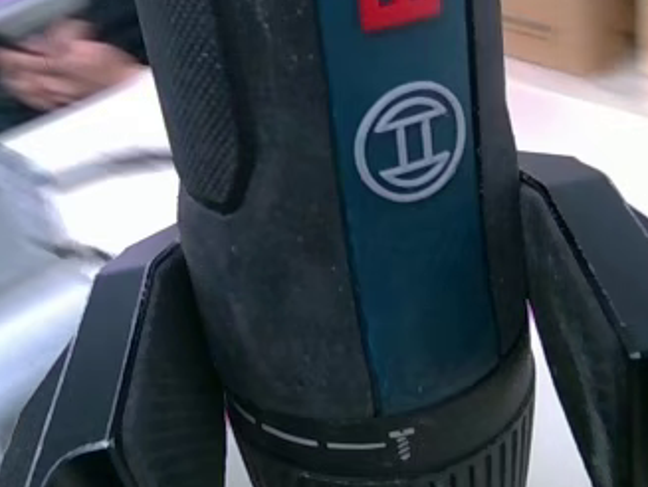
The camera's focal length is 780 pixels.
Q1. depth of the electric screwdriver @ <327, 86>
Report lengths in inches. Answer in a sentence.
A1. The depth is 2.5 inches.

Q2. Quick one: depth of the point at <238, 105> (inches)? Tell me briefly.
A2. 2.5 inches from the camera.

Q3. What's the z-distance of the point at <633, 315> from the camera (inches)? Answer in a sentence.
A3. It's about 2.5 inches away.

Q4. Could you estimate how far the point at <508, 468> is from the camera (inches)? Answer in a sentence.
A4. It's about 3.7 inches away.

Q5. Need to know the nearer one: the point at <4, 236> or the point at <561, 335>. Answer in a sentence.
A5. The point at <561, 335> is the nearer one.

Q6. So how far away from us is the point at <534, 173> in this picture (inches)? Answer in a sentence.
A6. I'd say 3.3 inches.

